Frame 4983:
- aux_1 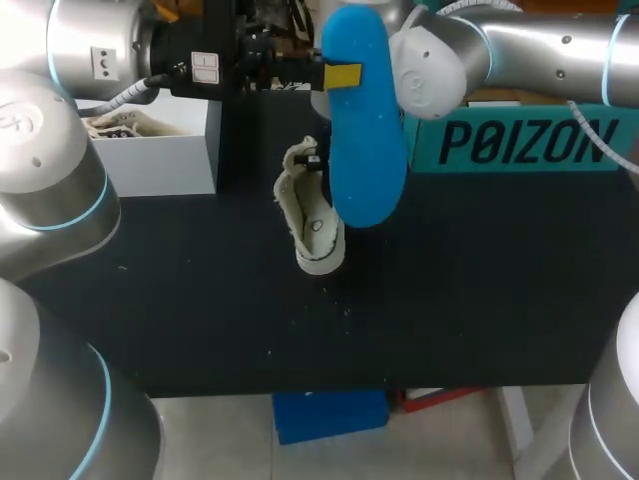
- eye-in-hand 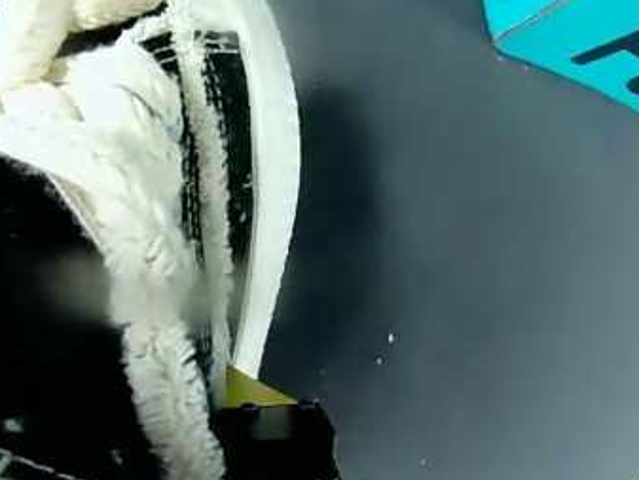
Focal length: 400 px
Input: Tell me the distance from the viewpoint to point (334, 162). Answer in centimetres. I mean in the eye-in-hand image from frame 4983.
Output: 19.7
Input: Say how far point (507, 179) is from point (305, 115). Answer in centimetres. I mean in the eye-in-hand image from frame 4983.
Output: 12.6
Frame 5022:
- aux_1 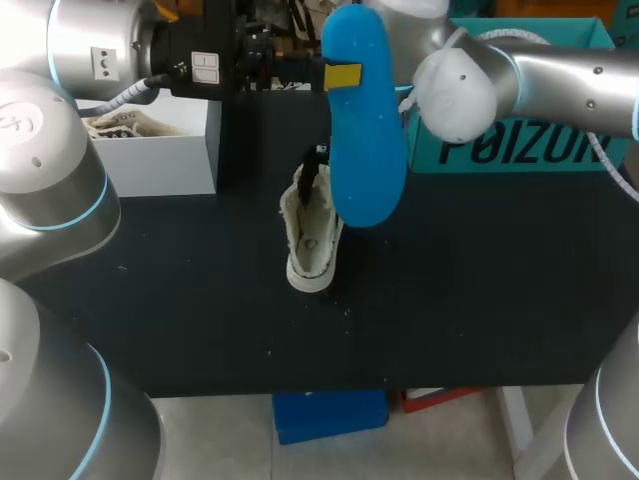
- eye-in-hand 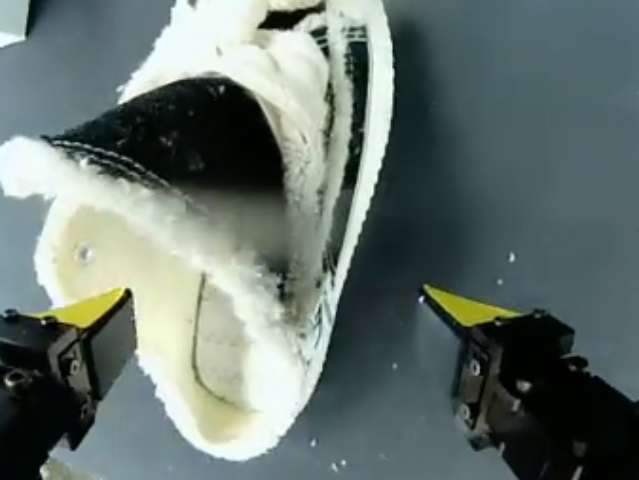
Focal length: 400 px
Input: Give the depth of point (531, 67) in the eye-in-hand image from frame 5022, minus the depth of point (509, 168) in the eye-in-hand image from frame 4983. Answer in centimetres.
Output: -5.4
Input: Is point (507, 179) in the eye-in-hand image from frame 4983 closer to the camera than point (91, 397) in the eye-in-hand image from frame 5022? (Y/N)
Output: N
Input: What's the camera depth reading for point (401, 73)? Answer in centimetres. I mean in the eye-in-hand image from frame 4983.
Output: 20.3
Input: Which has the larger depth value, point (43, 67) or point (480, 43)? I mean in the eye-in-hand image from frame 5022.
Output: point (43, 67)
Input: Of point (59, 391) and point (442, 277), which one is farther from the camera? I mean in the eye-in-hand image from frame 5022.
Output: point (442, 277)
